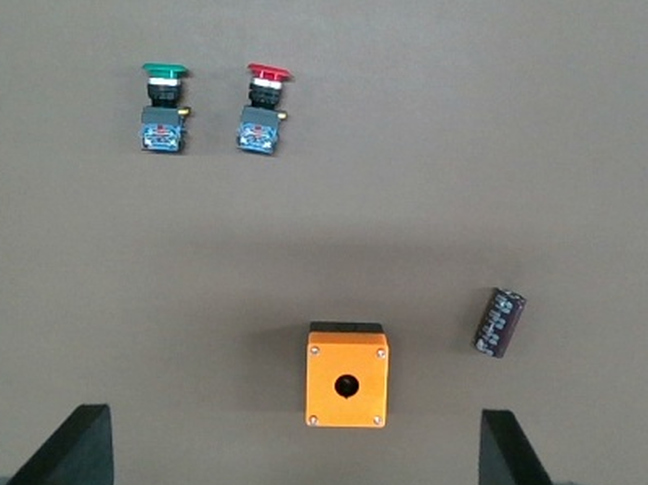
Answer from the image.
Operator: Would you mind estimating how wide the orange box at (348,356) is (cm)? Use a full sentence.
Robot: Width-wise, the orange box at (348,356) comes in at 7.1 centimetres.
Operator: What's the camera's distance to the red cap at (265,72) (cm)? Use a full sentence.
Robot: The red cap at (265,72) has a depth from the camera of 56.5 centimetres.
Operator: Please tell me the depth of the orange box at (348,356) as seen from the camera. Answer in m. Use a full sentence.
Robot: The z-distance from the camera to the orange box at (348,356) is 0.561 metres.
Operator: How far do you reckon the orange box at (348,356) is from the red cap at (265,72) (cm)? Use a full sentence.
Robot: The direct distance between the orange box at (348,356) and the red cap at (265,72) works out to 26.5 centimetres.
